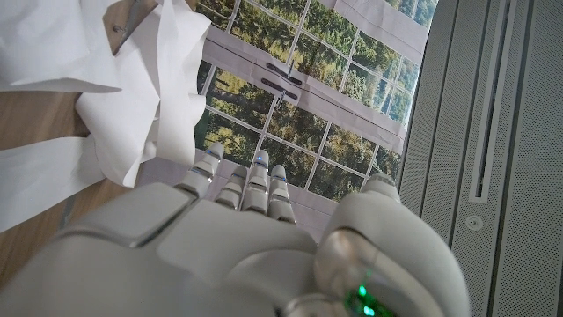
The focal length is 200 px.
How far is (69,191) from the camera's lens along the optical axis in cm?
25.7

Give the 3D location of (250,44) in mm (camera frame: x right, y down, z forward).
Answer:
(-108, -344, 602)

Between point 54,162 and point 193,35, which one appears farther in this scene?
point 193,35

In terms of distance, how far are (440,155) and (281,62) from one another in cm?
129.9

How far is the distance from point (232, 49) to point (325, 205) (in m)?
0.553

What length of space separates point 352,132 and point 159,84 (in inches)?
22.57

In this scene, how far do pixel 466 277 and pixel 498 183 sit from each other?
49.3cm

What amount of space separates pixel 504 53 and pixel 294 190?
60.08 inches

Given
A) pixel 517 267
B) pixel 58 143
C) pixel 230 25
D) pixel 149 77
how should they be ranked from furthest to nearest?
pixel 517 267, pixel 230 25, pixel 149 77, pixel 58 143

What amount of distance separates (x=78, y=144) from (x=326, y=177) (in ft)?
1.961

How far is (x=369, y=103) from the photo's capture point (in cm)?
69.6

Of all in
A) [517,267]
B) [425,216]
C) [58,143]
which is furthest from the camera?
[425,216]

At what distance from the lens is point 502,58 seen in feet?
3.797

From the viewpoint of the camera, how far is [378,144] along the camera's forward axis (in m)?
0.707

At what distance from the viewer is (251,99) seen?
611 millimetres

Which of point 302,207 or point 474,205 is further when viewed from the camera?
point 474,205

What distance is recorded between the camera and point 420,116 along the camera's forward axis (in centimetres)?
152.0

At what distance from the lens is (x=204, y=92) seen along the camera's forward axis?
0.571 m

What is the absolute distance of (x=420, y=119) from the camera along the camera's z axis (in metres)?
1.516

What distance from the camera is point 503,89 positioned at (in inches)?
43.94

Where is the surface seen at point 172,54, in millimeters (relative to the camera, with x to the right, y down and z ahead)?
(-197, -180, 342)

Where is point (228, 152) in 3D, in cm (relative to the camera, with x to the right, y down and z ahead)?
(-17.2, -3.5, 59.2)

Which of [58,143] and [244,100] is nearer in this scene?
[58,143]
